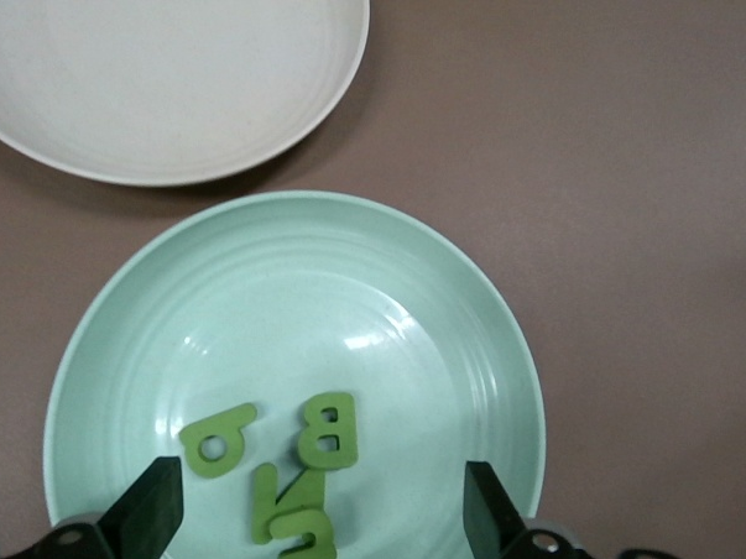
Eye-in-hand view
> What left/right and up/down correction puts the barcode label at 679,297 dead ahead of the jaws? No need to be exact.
I can't spot any barcode label.
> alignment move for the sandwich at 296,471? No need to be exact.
There isn't a sandwich in this view.
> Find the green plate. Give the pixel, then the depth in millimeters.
473,311, 216 mm
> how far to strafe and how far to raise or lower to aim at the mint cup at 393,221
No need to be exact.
There isn't a mint cup in this view.
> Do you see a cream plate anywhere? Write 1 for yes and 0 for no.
1
